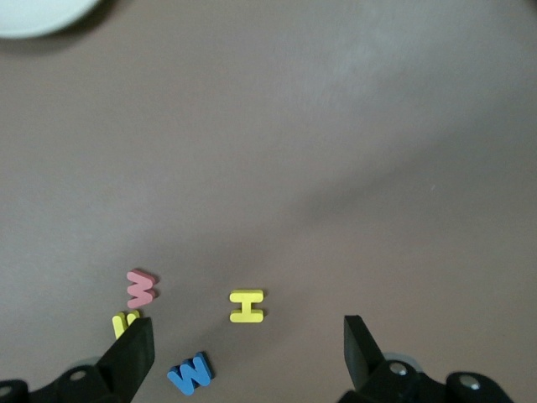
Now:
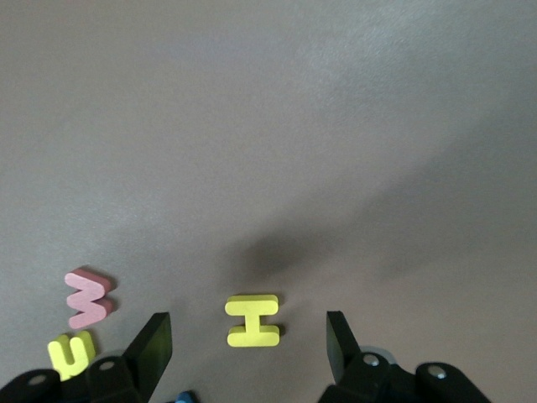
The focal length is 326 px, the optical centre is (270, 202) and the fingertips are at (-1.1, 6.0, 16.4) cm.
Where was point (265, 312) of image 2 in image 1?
[255, 300]
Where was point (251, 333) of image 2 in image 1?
[246, 314]
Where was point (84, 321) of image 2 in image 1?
[137, 303]
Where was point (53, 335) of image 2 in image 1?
[116, 311]
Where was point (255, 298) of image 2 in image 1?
[249, 291]
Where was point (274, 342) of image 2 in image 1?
[260, 320]
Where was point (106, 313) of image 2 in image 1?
[152, 298]
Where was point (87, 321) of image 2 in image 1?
[139, 303]
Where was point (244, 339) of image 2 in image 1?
[241, 317]
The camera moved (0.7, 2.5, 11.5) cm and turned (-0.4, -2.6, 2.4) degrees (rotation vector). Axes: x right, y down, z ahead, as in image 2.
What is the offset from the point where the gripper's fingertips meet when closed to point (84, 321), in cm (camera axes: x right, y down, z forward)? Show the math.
Same point in image 1: (137, 303)
Lens distortion: small
Corrected for the turn = (137, 303) rotated by (0.4, 2.6, -2.4) degrees = (158, 304)
Parallax in x = 158 - 84 = 74 px
Pixels from centre = 158 - 270 = -112 px
Depth = (focal length * move right - pixels from centre * move ahead) / parallax = (326 * 0.7 - (-112) * 11.5) / 74 = (228.2 - (-1288)) / 74 = 1516.2 / 74 = 20.5 cm
Right of the camera ~ -11.9 cm
Down from the camera ~ 7.6 cm
Offset = (right, down, depth) - fingertips = (-11.9, 7.6, 20.5) - (-1.1, 6.0, 16.4) = (-10.8, 1.6, 4.1) cm
Between the fingers? no
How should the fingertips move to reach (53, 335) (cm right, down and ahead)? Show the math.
Same point in image 1: (116, 311)
Lens distortion: small
Corrected for the turn = (116, 311) rotated by (0.4, 2.6, -2.4) degrees = (139, 312)
Parallax in x = 139 - 53 = 86 px
Pixels from centre = 139 - 270 = -131 px
Depth = (focal length * move right - pixels from centre * move ahead) / parallax = (326 * 0.7 - (-131) * 11.5) / 86 = (228.2 - (-1506.5)) / 86 = 1734.7 / 86 = 20.2 cm
Right of the camera ~ -13.6 cm
Down from the camera ~ 8.3 cm
Offset = (right, down, depth) - fingertips = (-13.6, 8.3, 20.2) - (-1.1, 6.0, 16.4) = (-12.5, 2.3, 3.8) cm
Between the fingers? no
